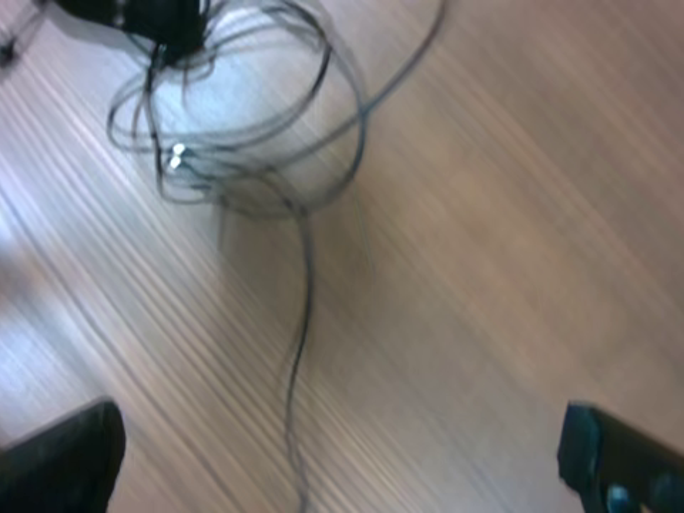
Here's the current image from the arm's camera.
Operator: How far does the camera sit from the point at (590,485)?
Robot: From the lens, the point at (590,485) is about 0.086 meters away.
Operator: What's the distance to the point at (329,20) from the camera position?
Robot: The distance from the camera to the point at (329,20) is 0.409 meters.
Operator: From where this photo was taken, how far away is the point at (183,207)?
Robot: From the viewpoint of this photo, the point at (183,207) is 0.385 meters away.
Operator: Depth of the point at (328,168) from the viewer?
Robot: The camera is separated from the point at (328,168) by 0.394 meters.
